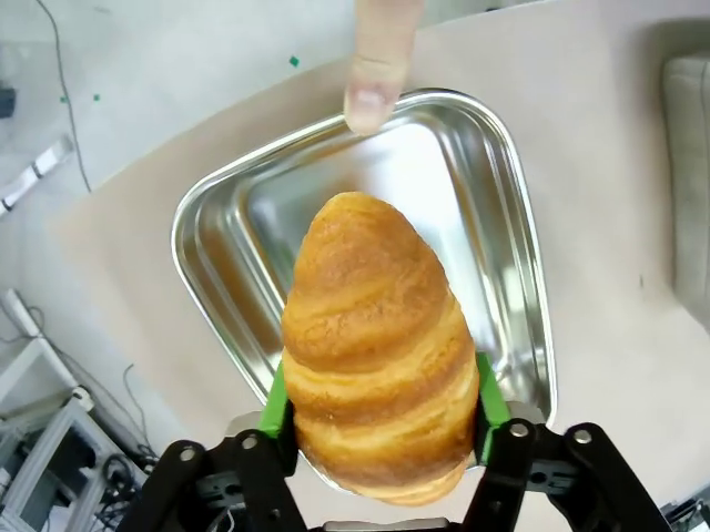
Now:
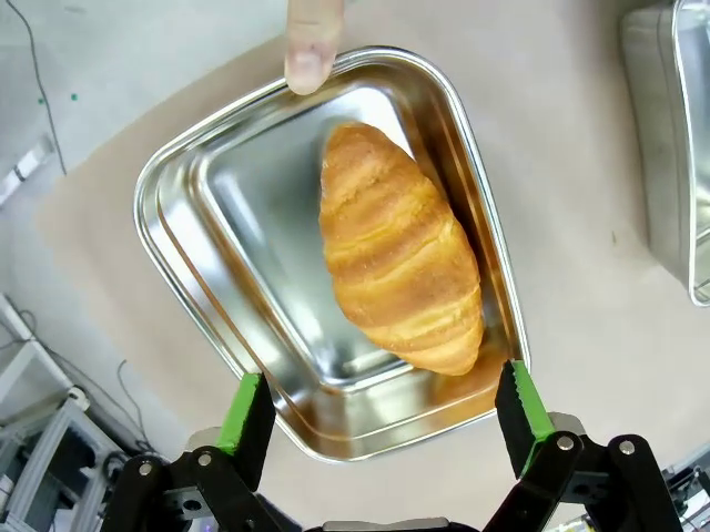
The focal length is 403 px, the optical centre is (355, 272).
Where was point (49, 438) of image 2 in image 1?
[51, 435]
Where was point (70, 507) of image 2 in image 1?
[66, 505]
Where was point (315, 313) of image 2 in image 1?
hidden
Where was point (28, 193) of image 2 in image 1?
[44, 190]
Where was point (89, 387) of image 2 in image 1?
[94, 388]
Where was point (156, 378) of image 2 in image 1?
[176, 398]
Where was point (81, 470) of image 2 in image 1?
[81, 470]
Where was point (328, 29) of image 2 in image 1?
[395, 69]
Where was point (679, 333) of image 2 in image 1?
[695, 373]
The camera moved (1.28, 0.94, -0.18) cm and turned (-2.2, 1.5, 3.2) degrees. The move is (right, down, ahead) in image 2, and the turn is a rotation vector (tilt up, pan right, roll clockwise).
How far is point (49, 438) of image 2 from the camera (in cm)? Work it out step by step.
Match in image 1: (51, 435)
Lens distortion: too large to triangulate
Depth by eye ≈ 108.5 cm
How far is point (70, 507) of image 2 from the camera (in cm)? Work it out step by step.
Match in image 1: (66, 505)
Lens distortion: too large to triangulate
Depth by eye ≈ 143.2 cm
